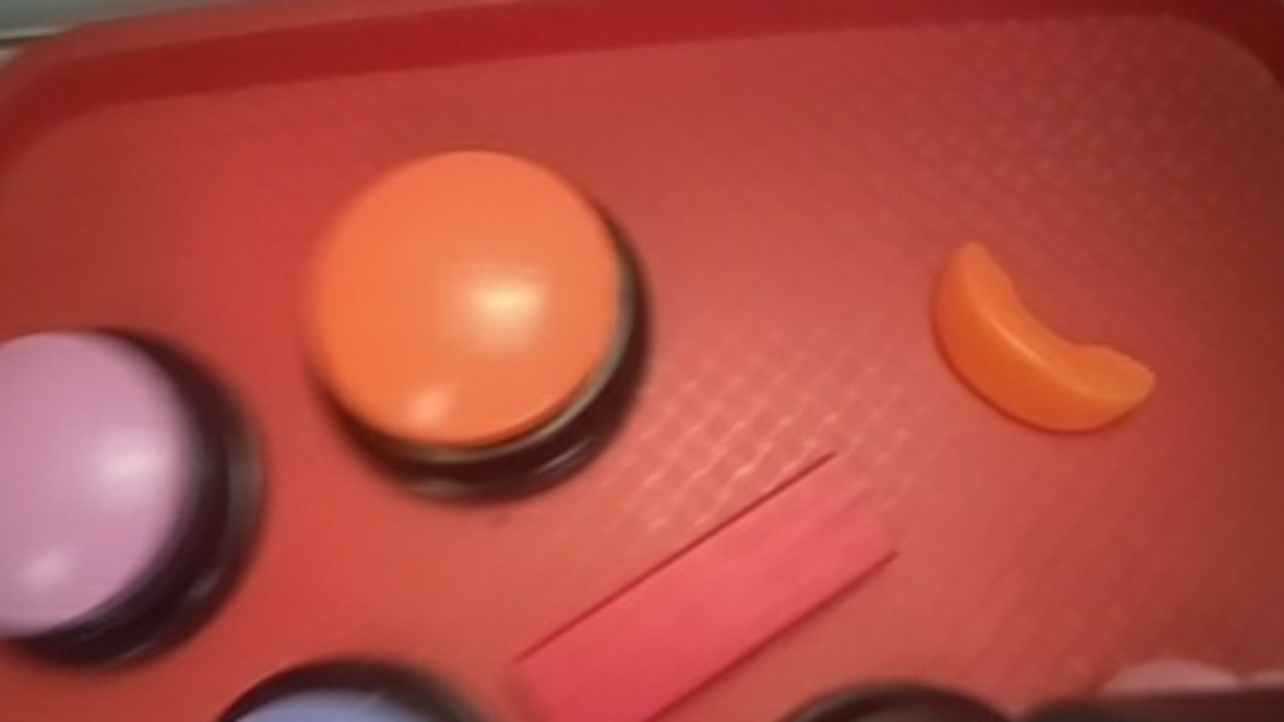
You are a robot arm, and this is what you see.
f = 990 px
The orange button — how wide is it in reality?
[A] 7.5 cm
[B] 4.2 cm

[A] 7.5 cm

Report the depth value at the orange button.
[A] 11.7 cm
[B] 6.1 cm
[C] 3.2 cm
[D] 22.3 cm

[D] 22.3 cm

